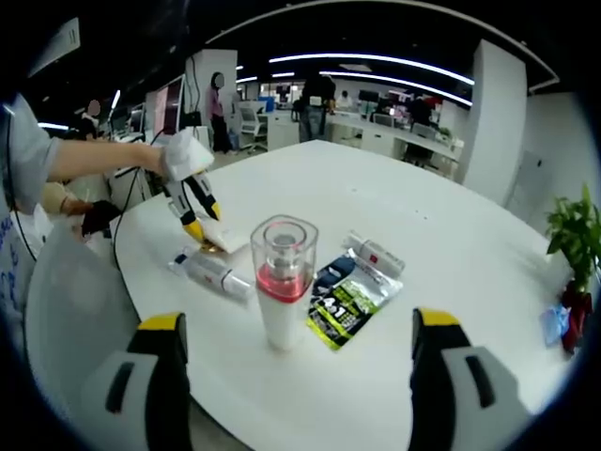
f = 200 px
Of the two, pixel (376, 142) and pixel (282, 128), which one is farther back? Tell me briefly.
Between pixel (376, 142) and pixel (282, 128), the greater distance from the camera belongs to pixel (282, 128).
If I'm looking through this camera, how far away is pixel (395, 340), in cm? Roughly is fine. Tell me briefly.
Pixel (395, 340) is at a depth of 21 cm.
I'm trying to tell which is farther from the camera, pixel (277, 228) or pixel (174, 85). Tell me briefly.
Of the two, pixel (277, 228) and pixel (174, 85), the farther is pixel (174, 85).
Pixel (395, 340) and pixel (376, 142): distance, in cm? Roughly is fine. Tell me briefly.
The segment joining pixel (395, 340) and pixel (376, 142) has a length of 229 cm.
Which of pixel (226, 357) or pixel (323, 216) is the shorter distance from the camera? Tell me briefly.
Pixel (226, 357) and pixel (323, 216) differ in depth, and the closer of them is pixel (226, 357).
